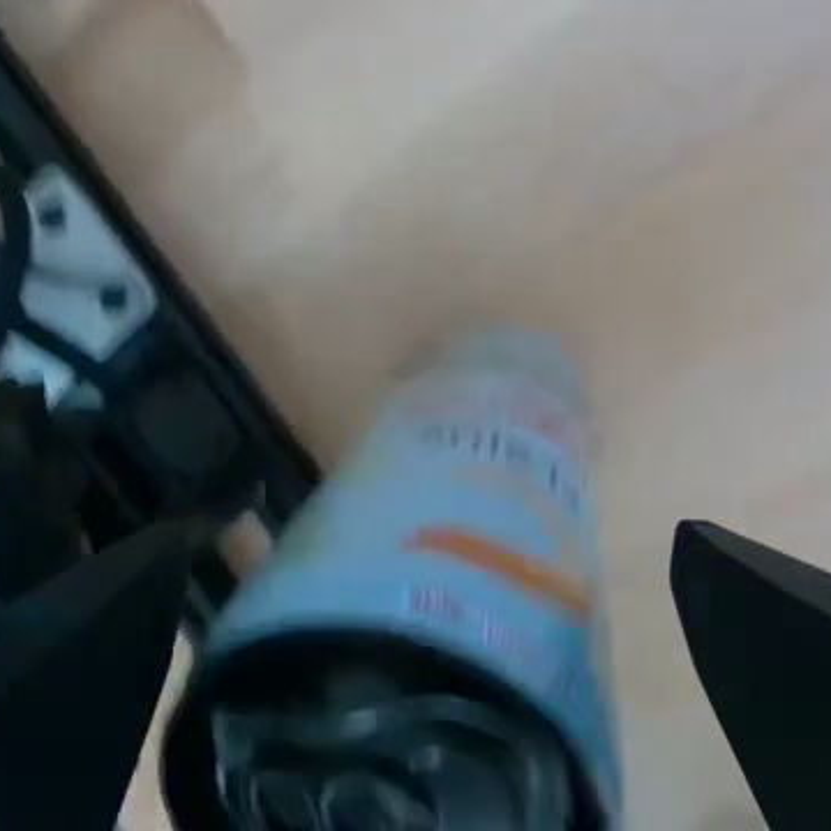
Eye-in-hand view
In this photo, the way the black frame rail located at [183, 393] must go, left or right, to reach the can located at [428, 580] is right.
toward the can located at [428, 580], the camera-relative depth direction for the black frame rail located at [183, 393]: closer
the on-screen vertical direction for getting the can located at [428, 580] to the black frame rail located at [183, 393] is up
